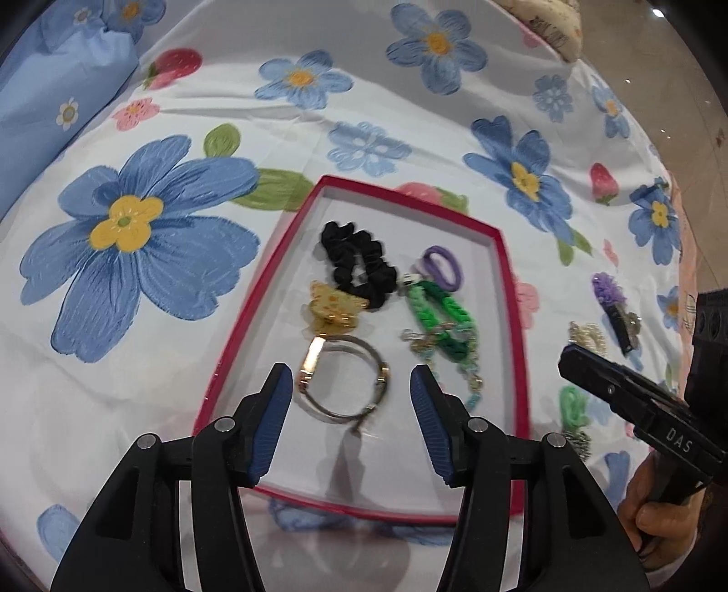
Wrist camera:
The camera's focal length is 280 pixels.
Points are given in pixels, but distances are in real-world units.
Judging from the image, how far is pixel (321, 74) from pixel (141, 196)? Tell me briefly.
Estimated: 315 mm.

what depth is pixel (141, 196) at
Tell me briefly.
Somewhere near 218 mm.

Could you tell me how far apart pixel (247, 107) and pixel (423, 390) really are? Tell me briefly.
405 mm or so.

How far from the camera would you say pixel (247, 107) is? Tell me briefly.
Close to 307 mm.

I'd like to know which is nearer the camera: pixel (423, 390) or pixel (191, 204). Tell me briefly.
Pixel (423, 390) is closest.

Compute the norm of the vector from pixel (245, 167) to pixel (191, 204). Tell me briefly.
approx 79 mm

